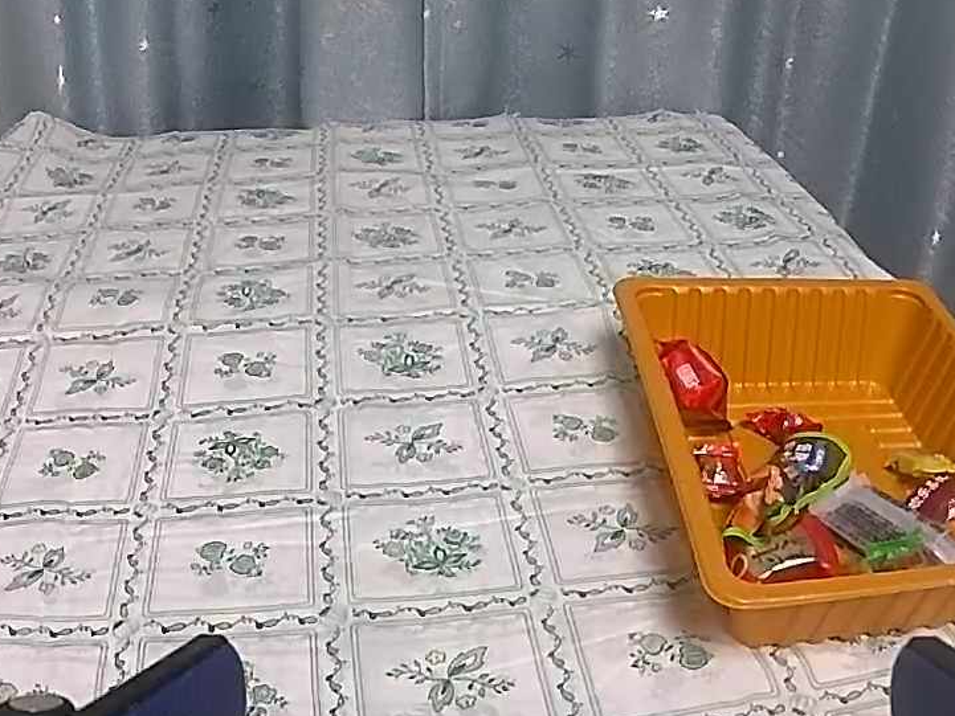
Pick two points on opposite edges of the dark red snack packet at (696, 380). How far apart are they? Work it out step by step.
True span ≈ 5.2 cm
Edge pixels: (676, 339), (716, 418)
Span in the image = √((716 - 676)² + (418 - 339)²) = 89 px
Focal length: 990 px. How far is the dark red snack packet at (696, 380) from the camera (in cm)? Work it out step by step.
Depth = focal length · true span / span in the image = 990 · 5.2 / 89 = 57.8 cm
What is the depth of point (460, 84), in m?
1.018
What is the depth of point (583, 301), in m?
0.700
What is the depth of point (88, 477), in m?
0.512
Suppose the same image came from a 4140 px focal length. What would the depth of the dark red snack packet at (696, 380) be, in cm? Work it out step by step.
Depth = focal length · true span / span in the image = 4140 · 5.2 / 89 = 241.9 cm
